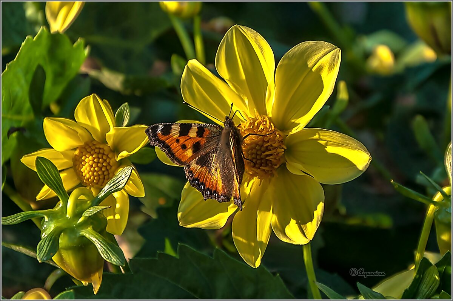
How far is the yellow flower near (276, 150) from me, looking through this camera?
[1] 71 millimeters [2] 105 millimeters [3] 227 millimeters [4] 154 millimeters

[3]

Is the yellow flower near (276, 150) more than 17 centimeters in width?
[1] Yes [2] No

[2]

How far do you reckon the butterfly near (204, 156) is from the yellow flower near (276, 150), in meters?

0.022 meters

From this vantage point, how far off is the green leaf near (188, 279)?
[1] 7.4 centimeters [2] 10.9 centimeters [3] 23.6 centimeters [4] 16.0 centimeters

[3]

